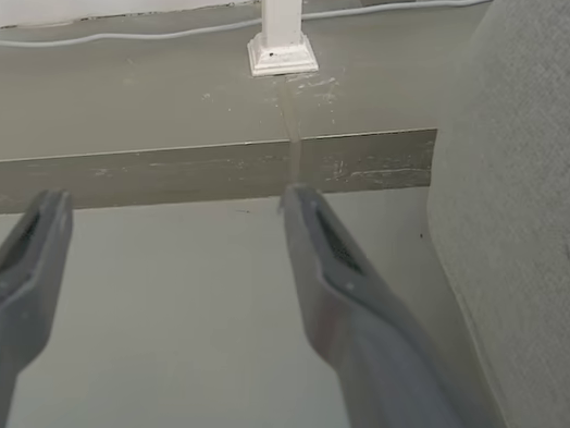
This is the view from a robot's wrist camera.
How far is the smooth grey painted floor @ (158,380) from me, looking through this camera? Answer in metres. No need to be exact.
0.42
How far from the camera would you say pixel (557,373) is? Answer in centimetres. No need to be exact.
25
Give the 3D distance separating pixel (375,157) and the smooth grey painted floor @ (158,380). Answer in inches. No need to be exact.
11
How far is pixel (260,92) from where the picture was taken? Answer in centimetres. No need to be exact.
57
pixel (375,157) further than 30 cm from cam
Yes
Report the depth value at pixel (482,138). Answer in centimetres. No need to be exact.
31
